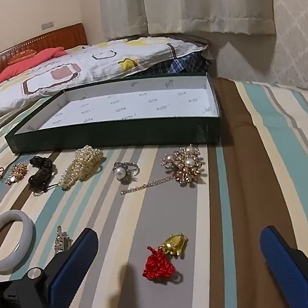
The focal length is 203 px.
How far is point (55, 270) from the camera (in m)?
0.068
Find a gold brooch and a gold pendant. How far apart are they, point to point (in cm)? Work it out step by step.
Gold brooch: at (185, 163), depth: about 18.2 cm
Gold pendant: at (174, 244), depth: about 13.1 cm
Gap across the image: about 5.8 cm
Depth gap = 18.2 - 13.1 = 5.1 cm
Straight-line distance = sqrt(gap across the image^2 + depth gap^2) = sqrt(5.8^2 + 5.1^2) = 7.7 cm
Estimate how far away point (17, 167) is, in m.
0.210
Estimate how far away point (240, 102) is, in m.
0.315
